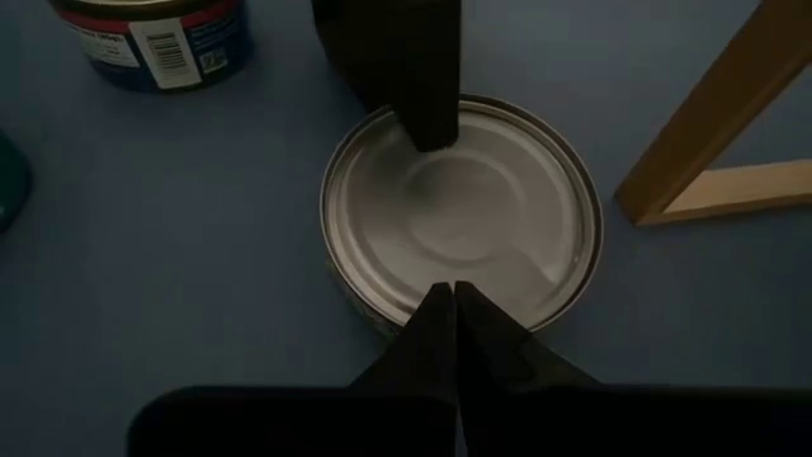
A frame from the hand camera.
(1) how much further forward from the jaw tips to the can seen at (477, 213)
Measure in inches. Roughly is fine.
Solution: Something like 1 in.
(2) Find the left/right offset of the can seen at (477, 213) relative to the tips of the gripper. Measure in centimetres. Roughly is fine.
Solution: Probably 1 cm to the right.
